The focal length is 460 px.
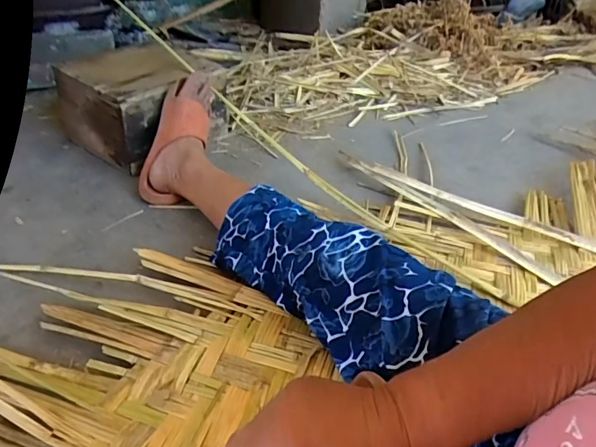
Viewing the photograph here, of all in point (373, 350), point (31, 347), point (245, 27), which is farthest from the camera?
point (245, 27)

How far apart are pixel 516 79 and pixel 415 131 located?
0.606 metres

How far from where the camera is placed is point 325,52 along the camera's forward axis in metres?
1.332

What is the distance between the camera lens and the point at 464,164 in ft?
3.173

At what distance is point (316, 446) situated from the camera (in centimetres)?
25.7

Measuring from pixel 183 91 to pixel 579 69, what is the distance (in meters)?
1.455

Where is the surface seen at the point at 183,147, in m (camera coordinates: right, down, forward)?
(-0.200, -0.132, 0.796)

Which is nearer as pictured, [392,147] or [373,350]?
[373,350]

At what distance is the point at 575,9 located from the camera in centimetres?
205.1

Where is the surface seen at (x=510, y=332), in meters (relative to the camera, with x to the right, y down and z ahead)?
(0.140, 0.072, 0.301)

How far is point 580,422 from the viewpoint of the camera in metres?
0.234

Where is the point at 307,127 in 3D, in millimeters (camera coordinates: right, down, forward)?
(23, -230, 1090)

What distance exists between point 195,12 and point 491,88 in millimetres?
1131

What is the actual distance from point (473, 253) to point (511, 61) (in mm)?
1078

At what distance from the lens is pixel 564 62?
63.15 inches

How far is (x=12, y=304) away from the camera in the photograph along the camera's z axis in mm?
600

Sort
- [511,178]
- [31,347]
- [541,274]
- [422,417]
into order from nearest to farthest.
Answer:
[422,417] → [31,347] → [541,274] → [511,178]

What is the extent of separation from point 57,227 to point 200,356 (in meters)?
0.386

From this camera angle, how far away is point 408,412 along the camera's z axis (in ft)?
0.885

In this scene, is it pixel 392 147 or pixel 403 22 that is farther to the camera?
pixel 403 22

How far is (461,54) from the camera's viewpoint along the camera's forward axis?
4.654 ft

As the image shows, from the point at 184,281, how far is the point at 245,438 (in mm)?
393

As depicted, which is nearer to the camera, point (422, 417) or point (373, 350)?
point (422, 417)
